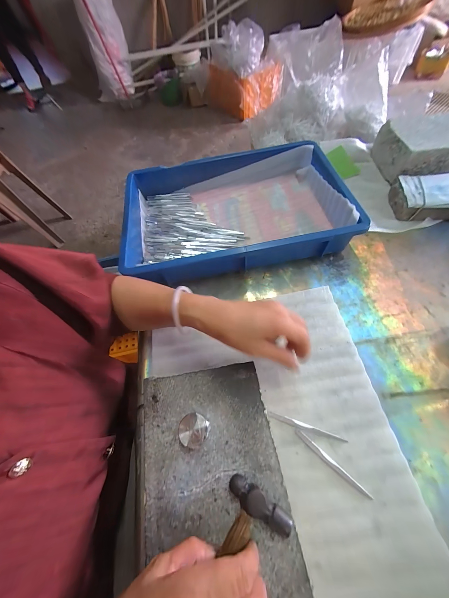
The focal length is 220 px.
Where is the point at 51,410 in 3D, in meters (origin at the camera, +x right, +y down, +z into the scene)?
(-0.160, 0.104, 0.207)

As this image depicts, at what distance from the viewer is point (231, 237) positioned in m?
0.470

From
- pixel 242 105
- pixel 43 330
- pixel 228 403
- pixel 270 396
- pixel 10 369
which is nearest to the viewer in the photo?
pixel 10 369

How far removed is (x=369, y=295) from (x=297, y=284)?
0.123 m

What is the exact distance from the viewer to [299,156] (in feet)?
1.690

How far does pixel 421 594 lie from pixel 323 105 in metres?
1.212

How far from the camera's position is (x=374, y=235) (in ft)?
1.484

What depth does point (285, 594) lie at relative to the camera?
0.647 feet

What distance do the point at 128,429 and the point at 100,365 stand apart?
0.133m

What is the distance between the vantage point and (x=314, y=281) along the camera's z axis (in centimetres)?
41.1

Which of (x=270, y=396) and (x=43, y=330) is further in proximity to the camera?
(x=270, y=396)

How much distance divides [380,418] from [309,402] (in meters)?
0.091

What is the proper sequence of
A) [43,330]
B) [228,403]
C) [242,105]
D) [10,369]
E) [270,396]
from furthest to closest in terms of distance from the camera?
1. [242,105]
2. [270,396]
3. [228,403]
4. [43,330]
5. [10,369]

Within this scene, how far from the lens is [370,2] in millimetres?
1639

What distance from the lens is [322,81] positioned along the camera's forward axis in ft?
2.732

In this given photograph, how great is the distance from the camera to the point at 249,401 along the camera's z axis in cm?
27.5

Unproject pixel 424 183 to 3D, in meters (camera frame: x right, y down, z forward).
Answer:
(0.407, -0.235, 0.453)

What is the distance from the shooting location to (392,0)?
1.617 metres

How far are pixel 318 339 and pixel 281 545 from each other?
242 millimetres

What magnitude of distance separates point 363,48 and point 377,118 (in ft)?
4.842

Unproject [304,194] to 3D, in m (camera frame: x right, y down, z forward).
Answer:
(0.187, -0.245, 0.521)

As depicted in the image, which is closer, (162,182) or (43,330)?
(43,330)
